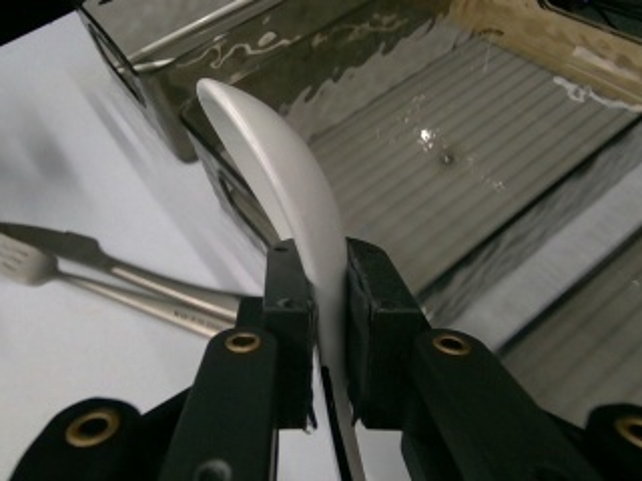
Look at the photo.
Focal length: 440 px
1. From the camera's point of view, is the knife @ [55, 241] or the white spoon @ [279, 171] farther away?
The knife.
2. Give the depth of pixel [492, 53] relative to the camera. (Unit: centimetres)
Roughly 34 centimetres.
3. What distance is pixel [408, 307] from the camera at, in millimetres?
Looks like 75 millimetres.
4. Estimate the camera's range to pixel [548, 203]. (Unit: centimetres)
The depth is 18 centimetres.
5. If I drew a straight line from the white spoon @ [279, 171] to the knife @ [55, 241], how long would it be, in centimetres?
Estimated: 25 centimetres.
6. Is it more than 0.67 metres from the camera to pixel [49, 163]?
no
